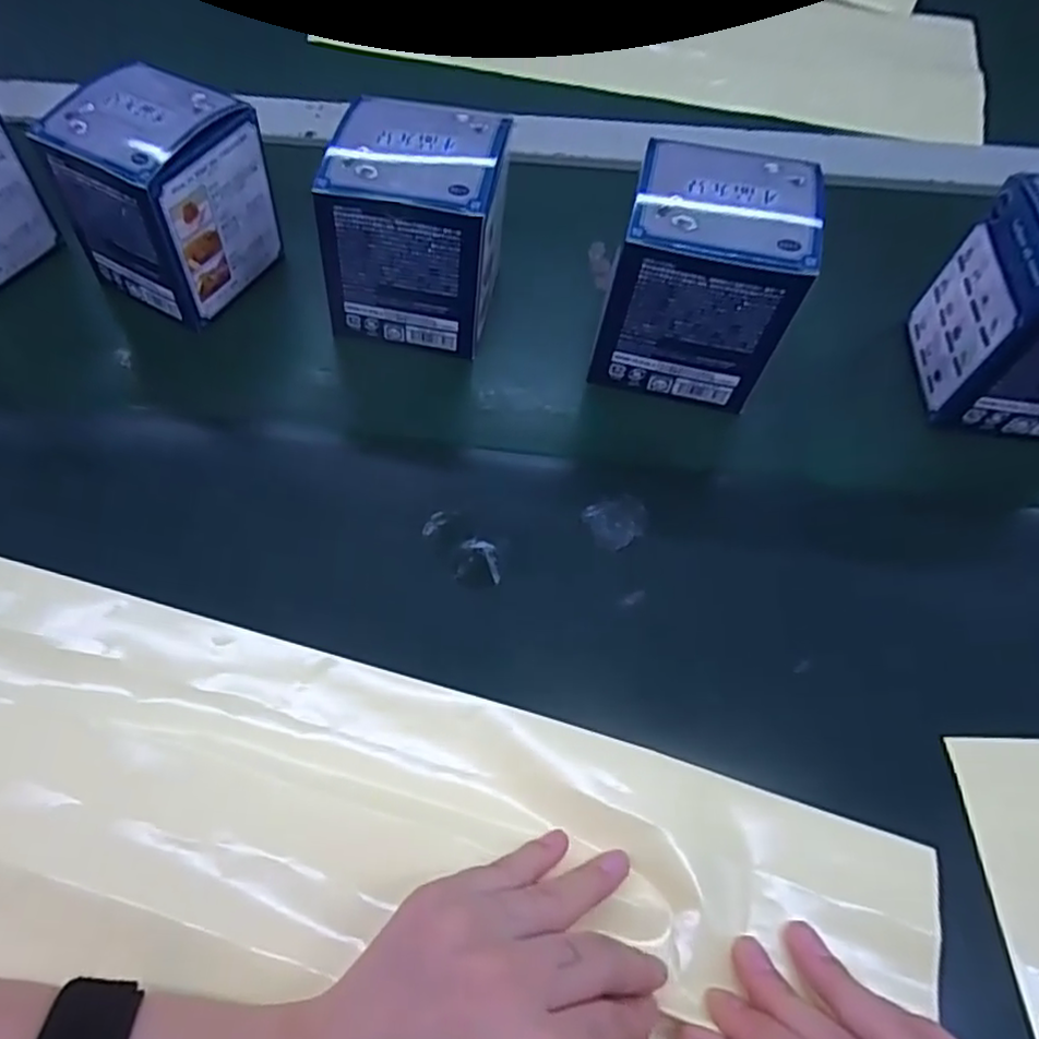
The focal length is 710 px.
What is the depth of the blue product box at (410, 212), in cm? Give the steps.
Edges: (414, 101), (415, 347)
Real size ≈ 12.7 cm
Size in the image = √((415 − 414)² + (347 − 101)²) = 246 px
Distance = focal length × real size / size in the image = 710 × 12.7 / 246 = 36.7 cm
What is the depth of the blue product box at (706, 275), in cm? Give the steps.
Edges: (748, 152), (687, 402)
Real size ≈ 12.6 cm
Size in the image = √((748 − 687)² + (402 − 152)²) = 257 px
Distance = focal length × real size / size in the image = 710 × 12.6 / 257 = 34.8 cm
